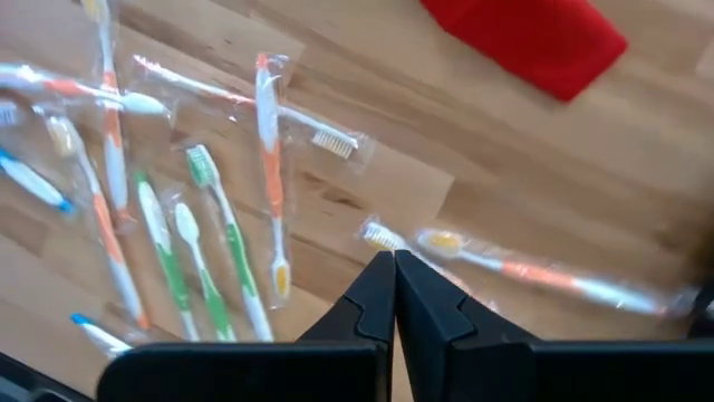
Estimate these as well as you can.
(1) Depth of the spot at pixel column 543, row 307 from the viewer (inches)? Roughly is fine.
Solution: 10
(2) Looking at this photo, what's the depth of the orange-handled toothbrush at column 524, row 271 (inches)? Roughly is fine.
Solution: 10
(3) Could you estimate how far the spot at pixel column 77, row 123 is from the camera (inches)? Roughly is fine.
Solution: 12
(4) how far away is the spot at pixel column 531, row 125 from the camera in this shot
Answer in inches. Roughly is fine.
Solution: 10
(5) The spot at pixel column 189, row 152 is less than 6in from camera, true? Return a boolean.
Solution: False
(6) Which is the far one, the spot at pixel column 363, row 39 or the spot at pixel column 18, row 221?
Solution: spot at pixel column 18, row 221
